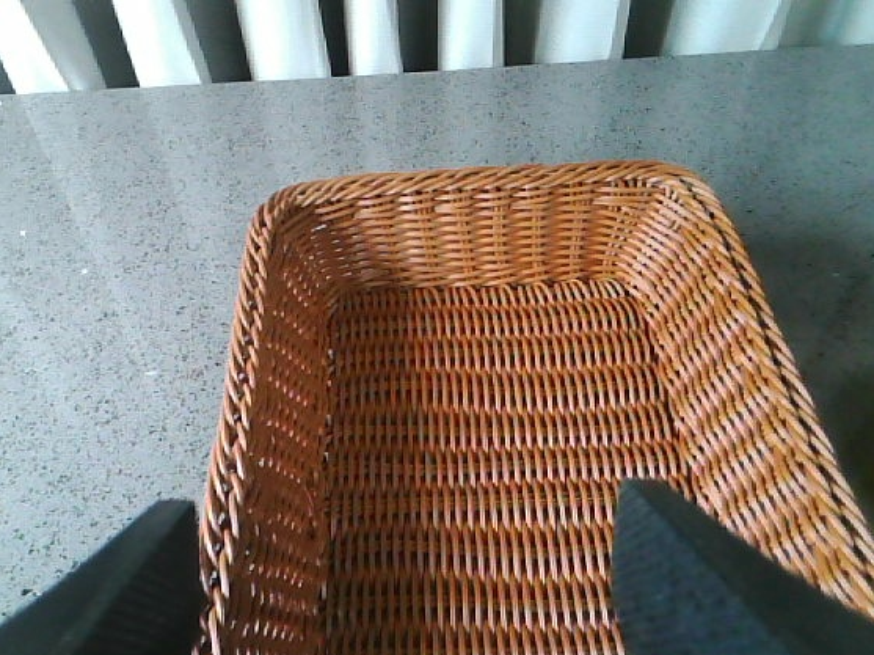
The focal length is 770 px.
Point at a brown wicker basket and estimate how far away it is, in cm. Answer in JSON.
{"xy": [276, 253], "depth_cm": 40.1}
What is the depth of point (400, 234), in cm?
42.9
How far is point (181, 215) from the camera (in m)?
0.508
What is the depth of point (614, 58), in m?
0.613
